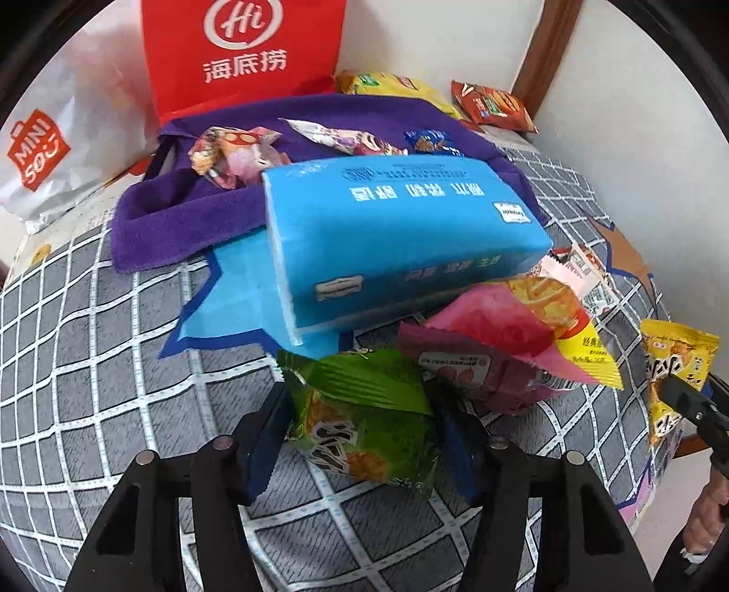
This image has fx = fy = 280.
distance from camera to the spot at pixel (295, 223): 11 centimetres
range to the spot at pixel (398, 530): 10 centimetres
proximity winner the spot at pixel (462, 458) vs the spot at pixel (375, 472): The spot at pixel (462, 458)
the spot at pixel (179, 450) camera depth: 11 centimetres
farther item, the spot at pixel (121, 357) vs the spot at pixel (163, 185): The spot at pixel (163, 185)
